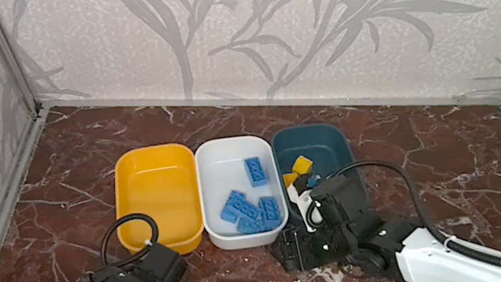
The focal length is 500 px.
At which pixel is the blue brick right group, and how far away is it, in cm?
(255, 169), 107.4 cm
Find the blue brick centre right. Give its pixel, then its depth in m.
(237, 205), 0.992 m
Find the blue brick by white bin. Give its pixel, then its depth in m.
(270, 207), 1.009 m
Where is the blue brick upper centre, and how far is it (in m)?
(245, 225), 1.004 m
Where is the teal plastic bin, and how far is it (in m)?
(329, 147), 1.125 m
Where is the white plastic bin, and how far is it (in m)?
(222, 169), 1.094 m
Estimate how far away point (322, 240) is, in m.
0.762
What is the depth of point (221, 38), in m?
1.134
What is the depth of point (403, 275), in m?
0.627
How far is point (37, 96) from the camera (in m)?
1.248
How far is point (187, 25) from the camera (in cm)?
110.7
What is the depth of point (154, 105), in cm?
123.4
